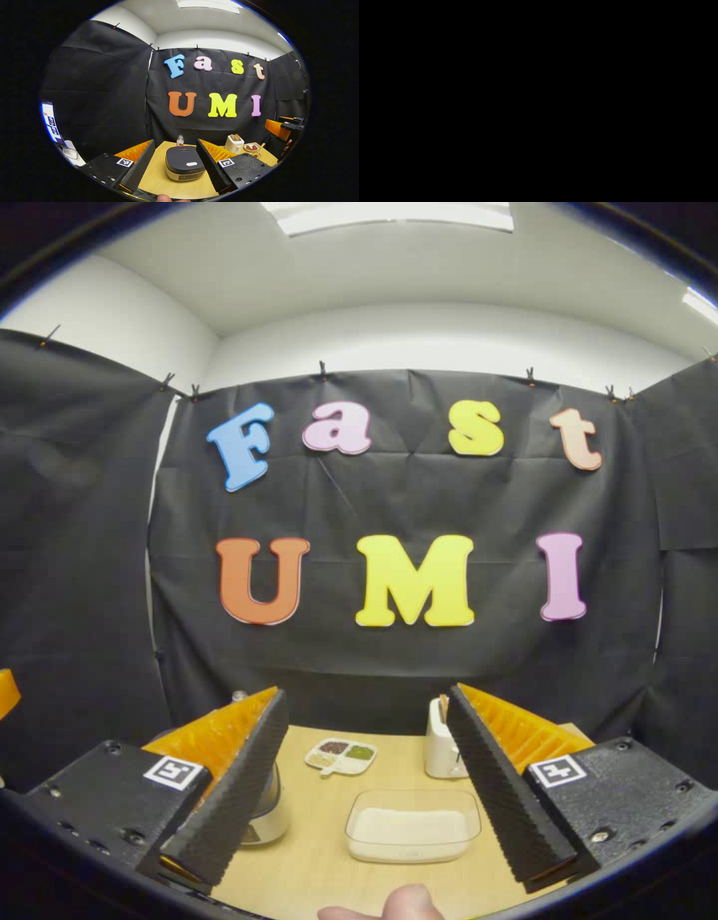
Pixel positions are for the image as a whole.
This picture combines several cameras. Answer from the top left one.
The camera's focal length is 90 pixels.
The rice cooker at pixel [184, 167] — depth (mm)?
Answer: 271mm
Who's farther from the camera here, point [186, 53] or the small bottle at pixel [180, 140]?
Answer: point [186, 53]
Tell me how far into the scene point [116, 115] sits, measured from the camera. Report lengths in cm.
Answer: 66.8cm
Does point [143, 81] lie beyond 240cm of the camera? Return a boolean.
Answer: false
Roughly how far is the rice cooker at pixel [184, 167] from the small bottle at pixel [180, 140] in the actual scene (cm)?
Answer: 40.4cm
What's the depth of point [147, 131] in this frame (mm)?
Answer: 1014mm
